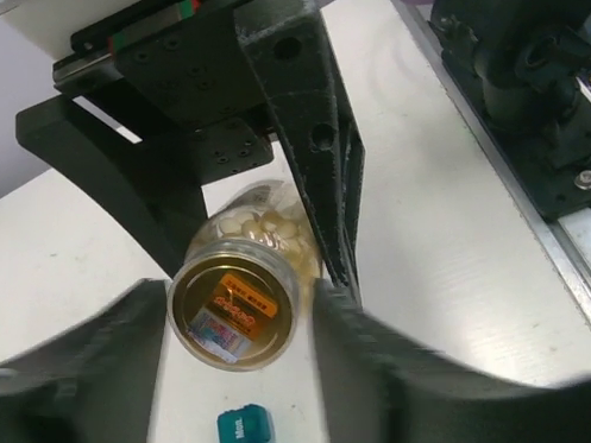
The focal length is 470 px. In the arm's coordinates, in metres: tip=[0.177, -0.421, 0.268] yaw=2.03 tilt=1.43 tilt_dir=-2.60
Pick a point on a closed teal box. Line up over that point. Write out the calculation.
Closed teal box: at (244, 429)
Spot straight below the gripper: (237, 291)
Gap right in the image: about -0.120 m
Gap up in the image: about -0.005 m
Image right, in the arm's axes = (cos(yaw), sin(yaw)) = (cos(2.03), sin(2.03)) = (-0.443, 0.896)
Image up, in the arm's axes = (-sin(yaw), cos(yaw)) = (-0.896, -0.443)
Move = gap right * image right + gap up * image up = -0.120 * (-0.443, 0.896) + (-0.005) * (-0.896, -0.443) = (0.058, -0.105) m
Target = tip + move = (0.177, -0.421) + (0.058, -0.105) = (0.235, -0.526) m
Distance to move = sqrt(0.058^2 + (-0.105)^2) = 0.120 m
Lined up before moving (within 0.02 m)? 0.120 >= 0.02, so no
